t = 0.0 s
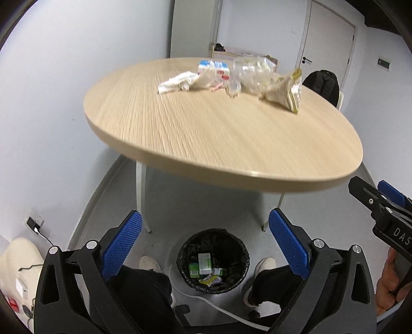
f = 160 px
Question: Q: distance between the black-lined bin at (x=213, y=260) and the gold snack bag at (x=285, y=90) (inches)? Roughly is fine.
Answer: As the crow flies, the black-lined bin at (x=213, y=260) to the gold snack bag at (x=285, y=90) is 30 inches.

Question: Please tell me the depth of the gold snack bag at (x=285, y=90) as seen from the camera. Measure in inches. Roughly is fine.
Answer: Along the camera's viewing axis, the gold snack bag at (x=285, y=90) is 9 inches out.

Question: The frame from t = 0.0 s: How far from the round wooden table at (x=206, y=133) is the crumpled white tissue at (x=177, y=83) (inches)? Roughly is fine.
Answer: Between the crumpled white tissue at (x=177, y=83) and the round wooden table at (x=206, y=133), the distance is 6 inches.

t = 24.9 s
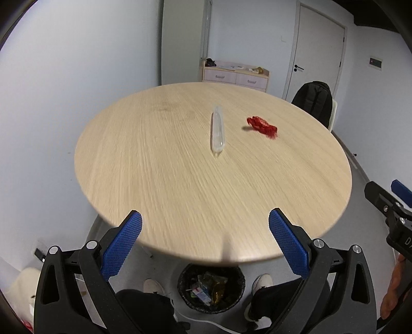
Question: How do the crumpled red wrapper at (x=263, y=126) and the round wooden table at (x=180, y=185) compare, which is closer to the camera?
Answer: When the crumpled red wrapper at (x=263, y=126) and the round wooden table at (x=180, y=185) are compared by distance to the camera, the closer is the round wooden table.

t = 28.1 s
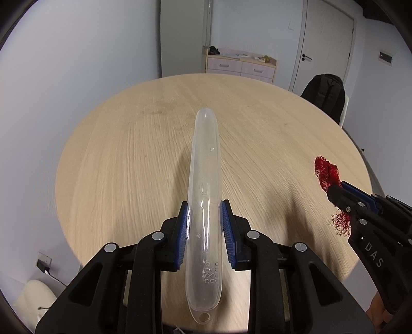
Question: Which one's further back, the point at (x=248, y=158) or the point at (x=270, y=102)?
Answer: From the camera's viewpoint, the farther of the point at (x=248, y=158) and the point at (x=270, y=102) is the point at (x=270, y=102).

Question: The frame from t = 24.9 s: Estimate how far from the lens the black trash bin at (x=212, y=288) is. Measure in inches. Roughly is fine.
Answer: The z-distance from the camera to the black trash bin at (x=212, y=288) is 23 inches.

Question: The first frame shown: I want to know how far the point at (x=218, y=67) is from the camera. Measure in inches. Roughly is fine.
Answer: Along the camera's viewing axis, the point at (x=218, y=67) is 11 inches out.

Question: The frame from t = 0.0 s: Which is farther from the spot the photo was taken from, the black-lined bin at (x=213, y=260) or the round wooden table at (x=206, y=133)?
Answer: Of the black-lined bin at (x=213, y=260) and the round wooden table at (x=206, y=133), the more remote from the camera is the black-lined bin.

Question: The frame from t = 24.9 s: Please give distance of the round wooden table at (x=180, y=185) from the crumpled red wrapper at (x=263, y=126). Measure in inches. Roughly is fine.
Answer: The distance from the round wooden table at (x=180, y=185) to the crumpled red wrapper at (x=263, y=126) is 10 inches.

